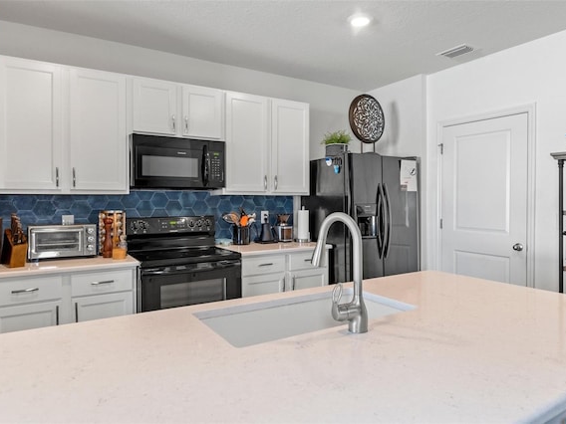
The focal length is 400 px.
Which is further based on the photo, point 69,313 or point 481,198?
point 481,198

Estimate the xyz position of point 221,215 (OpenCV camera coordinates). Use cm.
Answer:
(-57, 3, 376)

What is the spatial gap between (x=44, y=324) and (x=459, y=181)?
11.6ft

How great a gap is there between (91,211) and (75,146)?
1.89 feet

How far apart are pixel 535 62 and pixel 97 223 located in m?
3.74

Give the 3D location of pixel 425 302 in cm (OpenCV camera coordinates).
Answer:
(56, 35, 156)

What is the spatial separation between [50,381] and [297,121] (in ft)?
10.6

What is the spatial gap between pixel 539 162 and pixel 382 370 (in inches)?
118

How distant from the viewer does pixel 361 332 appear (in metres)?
1.20

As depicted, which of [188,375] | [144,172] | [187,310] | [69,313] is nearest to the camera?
[188,375]

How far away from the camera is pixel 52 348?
1.10m

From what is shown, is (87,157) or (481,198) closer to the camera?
(87,157)

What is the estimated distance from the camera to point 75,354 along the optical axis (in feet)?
3.47

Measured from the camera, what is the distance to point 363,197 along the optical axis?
366 centimetres

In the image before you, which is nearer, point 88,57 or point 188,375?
point 188,375

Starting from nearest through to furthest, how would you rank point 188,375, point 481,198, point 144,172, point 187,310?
point 188,375
point 187,310
point 144,172
point 481,198

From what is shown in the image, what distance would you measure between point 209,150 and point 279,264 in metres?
1.11

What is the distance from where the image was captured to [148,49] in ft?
11.3

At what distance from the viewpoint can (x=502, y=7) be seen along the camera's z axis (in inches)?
104

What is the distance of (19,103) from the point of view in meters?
2.66

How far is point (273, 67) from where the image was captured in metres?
3.86

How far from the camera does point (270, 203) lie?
13.3 feet

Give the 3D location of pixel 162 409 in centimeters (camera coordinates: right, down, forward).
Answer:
(-23, 38, 78)
